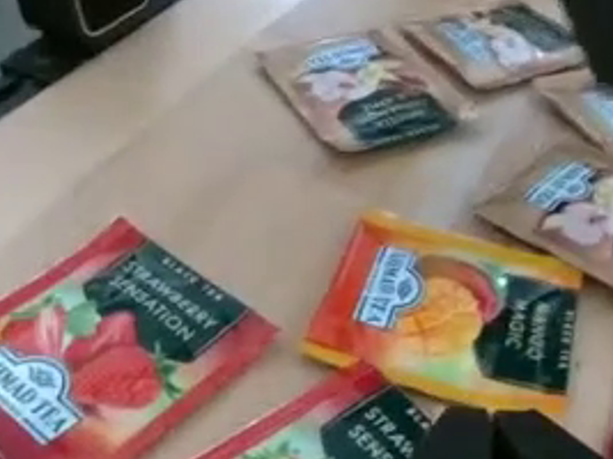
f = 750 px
[INFO] the spot at pixel column 109, row 141 camera depth: 28 centimetres
[INFO] larger camera distance the spot at pixel column 517, row 81 or the spot at pixel column 407, row 290: The spot at pixel column 517, row 81
[INFO] the spot at pixel column 86, row 189 minus the spot at pixel column 487, row 446 depth: 18 centimetres
[INFO] the spot at pixel column 549, row 56 farther than the spot at pixel column 37, row 444 by: 15 centimetres
[INFO] the spot at pixel column 109, row 141 distance from the spot at pixel column 517, row 81: 17 centimetres
[INFO] the spot at pixel column 487, row 446–the spot at pixel column 549, row 56 distance: 29 centimetres
